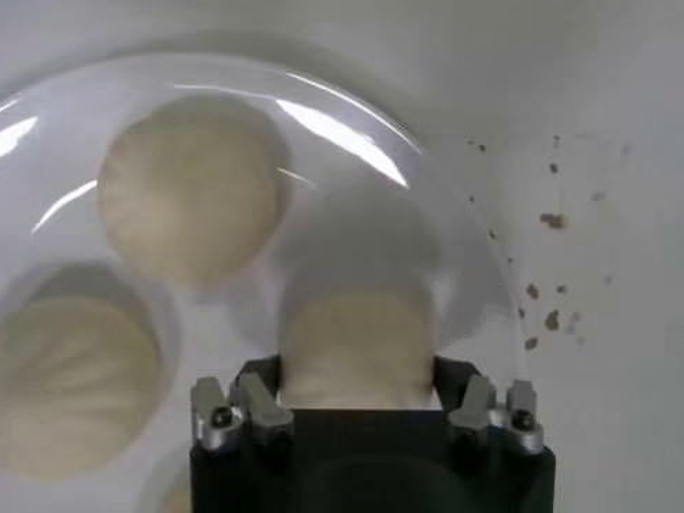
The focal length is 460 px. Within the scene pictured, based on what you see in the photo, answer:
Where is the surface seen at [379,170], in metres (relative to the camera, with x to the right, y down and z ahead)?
(0.019, -0.042, 0.231)

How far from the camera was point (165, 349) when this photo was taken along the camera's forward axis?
226mm

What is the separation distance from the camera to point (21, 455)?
0.587 ft

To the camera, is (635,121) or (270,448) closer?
(270,448)

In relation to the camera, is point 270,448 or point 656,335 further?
point 656,335

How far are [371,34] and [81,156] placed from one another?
0.16 m

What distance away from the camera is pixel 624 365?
0.26m

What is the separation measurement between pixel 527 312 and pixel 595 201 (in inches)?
2.94

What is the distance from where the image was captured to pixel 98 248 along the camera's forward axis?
22.2 centimetres

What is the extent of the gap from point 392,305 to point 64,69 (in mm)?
202

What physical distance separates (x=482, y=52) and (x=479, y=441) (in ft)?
0.67

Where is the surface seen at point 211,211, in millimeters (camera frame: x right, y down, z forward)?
(-58, -20, 202)

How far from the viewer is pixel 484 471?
137 mm

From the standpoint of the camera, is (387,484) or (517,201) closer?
(387,484)

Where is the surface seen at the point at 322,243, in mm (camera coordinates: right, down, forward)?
(-10, -7, 235)

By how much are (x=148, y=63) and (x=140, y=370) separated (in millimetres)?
138

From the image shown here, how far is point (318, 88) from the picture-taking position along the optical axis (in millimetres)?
218

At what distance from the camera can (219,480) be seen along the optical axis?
12.9 cm

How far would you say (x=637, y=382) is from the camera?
26.4 cm

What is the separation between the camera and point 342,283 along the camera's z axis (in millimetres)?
237

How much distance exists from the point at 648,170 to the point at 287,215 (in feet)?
0.68

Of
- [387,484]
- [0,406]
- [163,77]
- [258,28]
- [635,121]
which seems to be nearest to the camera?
[387,484]

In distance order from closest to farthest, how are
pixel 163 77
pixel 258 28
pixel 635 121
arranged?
pixel 163 77
pixel 258 28
pixel 635 121
